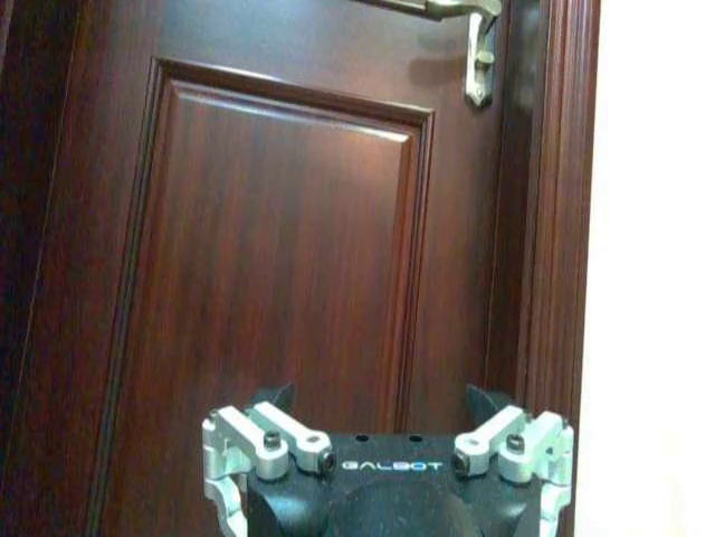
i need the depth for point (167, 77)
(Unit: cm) 53.9cm or so.
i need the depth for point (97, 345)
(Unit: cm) 50.8cm or so.
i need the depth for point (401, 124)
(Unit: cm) 56.9cm or so.
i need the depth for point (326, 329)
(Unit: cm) 54.3cm or so.
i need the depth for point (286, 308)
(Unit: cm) 53.9cm or so.
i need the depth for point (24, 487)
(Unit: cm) 48.8cm or so.
